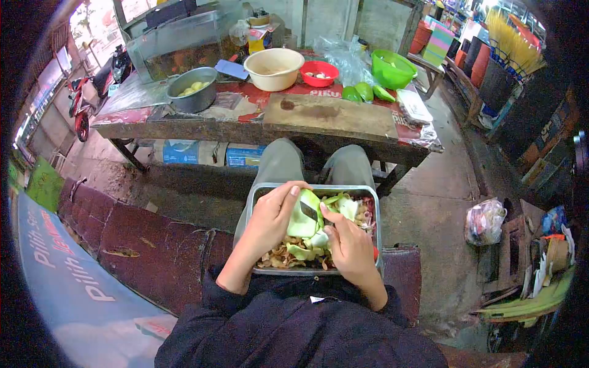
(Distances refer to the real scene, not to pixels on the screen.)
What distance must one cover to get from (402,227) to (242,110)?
3.721 feet

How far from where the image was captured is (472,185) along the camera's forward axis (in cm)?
125.0

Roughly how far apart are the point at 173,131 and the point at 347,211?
2.447ft

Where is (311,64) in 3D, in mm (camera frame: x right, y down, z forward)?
(54, -479, 682)

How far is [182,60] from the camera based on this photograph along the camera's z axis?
0.707 metres

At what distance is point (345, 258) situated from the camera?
0.282 m

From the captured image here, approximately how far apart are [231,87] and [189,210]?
81.7 centimetres

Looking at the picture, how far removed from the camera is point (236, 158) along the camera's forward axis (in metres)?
1.022

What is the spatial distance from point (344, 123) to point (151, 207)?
137.6 cm

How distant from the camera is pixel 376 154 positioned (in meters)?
0.725

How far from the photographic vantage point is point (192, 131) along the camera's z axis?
2.183 ft

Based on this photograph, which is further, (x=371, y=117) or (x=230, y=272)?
(x=371, y=117)

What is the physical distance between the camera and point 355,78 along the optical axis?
0.671 metres

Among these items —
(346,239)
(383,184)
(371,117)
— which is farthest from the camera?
(383,184)

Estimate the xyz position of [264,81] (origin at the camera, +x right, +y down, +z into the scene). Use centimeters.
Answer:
(-12.4, -35.2, 60.5)

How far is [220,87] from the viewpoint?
0.655 m

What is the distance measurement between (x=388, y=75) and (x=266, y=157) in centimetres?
62.5

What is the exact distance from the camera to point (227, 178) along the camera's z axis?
105.0 centimetres

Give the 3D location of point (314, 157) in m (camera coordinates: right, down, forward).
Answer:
(0.054, -0.077, 0.653)

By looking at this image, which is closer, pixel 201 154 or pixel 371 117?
pixel 371 117

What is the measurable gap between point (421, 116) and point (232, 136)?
2.407ft

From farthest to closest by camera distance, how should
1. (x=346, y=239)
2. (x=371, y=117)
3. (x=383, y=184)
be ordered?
1. (x=383, y=184)
2. (x=371, y=117)
3. (x=346, y=239)
